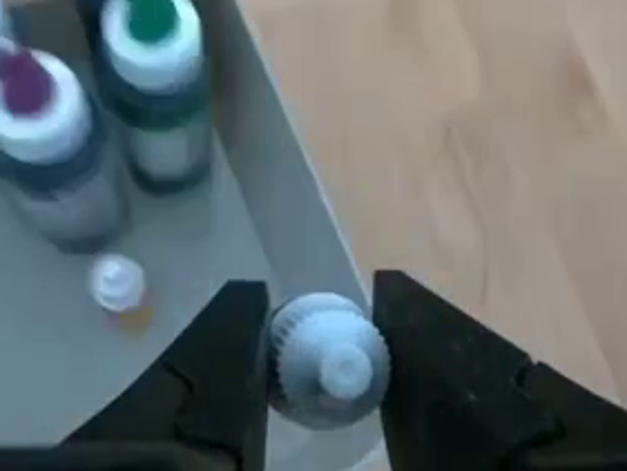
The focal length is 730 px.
Checking the white ribbed cap at pixel (326, 356) against the tiny white-capped bottle at pixel (117, 289), the one with less depth is the white ribbed cap.
The camera is separated from the point at (396, 264) by 29.2 cm.
Relative to the camera, the point at (300, 367) sits at a depth of 9.1 cm.
